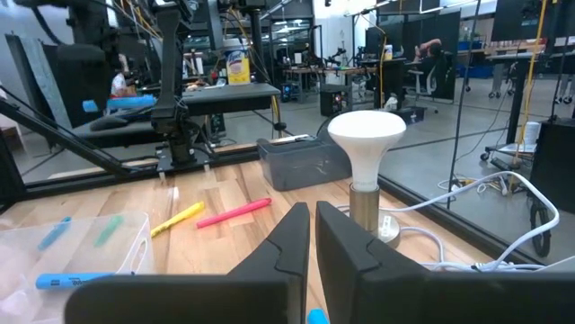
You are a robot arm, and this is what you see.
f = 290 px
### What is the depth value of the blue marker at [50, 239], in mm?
359 millimeters

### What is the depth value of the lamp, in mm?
335 millimeters

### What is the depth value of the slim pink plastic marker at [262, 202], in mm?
526 millimeters

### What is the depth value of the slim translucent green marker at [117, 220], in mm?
360 millimeters

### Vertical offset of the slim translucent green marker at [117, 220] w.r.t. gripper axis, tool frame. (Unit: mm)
138 millimeters down

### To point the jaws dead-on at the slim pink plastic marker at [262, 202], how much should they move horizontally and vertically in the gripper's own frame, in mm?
51 millimeters left; 195 millimeters down

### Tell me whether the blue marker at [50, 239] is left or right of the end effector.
Left

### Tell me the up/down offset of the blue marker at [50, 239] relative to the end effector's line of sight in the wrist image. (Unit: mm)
159 millimeters down

